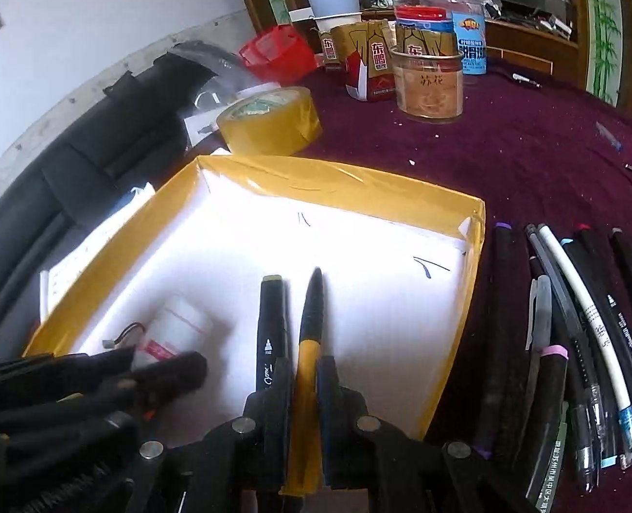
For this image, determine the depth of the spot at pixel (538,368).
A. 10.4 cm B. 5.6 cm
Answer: A. 10.4 cm
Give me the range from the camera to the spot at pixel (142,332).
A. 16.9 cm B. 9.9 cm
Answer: A. 16.9 cm
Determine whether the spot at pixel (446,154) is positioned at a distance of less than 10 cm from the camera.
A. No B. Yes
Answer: A. No
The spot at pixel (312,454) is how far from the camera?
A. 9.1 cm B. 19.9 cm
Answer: A. 9.1 cm
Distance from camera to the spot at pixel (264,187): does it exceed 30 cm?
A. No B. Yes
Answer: A. No
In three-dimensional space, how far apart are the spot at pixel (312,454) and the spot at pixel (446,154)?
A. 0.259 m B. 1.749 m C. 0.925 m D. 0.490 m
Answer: A. 0.259 m
